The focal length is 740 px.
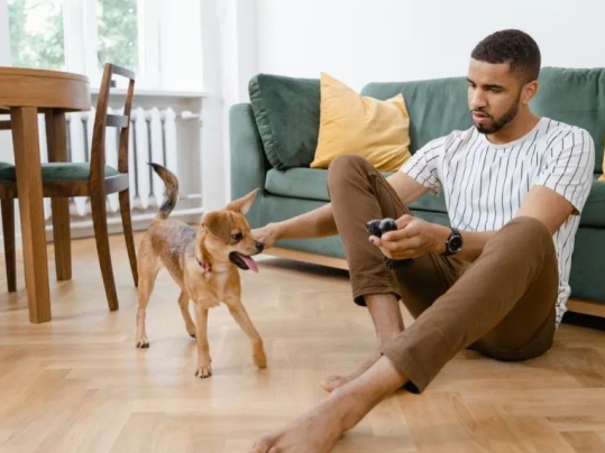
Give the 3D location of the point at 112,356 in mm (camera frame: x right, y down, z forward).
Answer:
(-539, 368, 2120)

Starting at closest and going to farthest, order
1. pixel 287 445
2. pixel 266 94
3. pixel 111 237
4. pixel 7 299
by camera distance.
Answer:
pixel 287 445, pixel 7 299, pixel 266 94, pixel 111 237

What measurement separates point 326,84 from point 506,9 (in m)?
0.93

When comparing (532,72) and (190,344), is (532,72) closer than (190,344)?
Yes

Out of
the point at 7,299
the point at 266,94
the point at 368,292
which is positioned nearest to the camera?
the point at 368,292

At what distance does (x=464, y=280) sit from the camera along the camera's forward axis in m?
1.41

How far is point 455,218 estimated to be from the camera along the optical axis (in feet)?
6.79

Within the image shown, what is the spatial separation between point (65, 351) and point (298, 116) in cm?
167

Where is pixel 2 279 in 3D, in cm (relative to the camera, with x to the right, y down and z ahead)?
(-131, 23, 327)

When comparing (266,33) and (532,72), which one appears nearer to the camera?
(532,72)

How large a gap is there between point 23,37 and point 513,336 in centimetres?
372

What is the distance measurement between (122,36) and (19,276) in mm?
2162

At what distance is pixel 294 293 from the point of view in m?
2.95

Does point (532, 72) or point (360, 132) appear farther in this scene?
point (360, 132)

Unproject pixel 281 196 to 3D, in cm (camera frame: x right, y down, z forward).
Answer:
(-10, -13, 337)

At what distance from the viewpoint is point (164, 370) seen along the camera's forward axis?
1.98m

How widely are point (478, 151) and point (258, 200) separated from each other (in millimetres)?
1584

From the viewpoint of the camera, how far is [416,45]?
3967 mm

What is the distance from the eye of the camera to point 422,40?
3.93 m

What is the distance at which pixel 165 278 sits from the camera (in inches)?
129

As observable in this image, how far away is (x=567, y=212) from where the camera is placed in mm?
1758

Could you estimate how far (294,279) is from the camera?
323 centimetres

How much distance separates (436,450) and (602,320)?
129 cm
